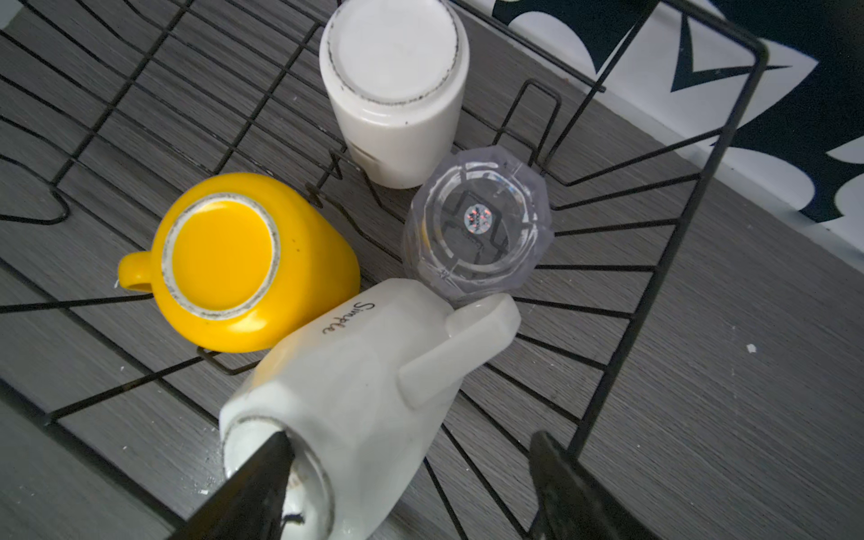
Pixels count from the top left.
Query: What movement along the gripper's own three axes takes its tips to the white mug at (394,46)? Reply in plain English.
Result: Estimate: 0.012 m to the left, 0.115 m up and 0.119 m forward.
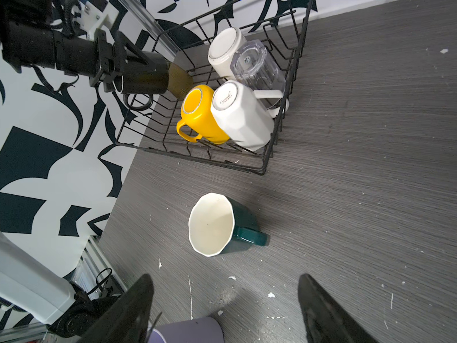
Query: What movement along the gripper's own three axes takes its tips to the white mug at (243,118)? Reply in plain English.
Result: Estimate: 0.020 m to the right, 0.027 m up and 0.229 m forward.
